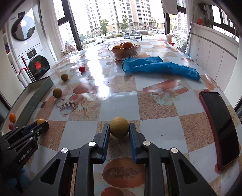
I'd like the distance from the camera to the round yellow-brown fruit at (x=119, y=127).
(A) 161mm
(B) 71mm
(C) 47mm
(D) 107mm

(D)

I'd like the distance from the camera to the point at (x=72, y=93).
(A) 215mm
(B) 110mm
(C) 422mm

(A)

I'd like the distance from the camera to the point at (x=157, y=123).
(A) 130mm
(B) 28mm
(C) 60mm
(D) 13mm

(A)

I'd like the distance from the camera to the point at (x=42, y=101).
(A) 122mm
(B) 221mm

(B)

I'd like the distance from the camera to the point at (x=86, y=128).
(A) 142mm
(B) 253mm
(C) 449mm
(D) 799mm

(A)

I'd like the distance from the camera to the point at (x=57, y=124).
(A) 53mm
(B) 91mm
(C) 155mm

(C)

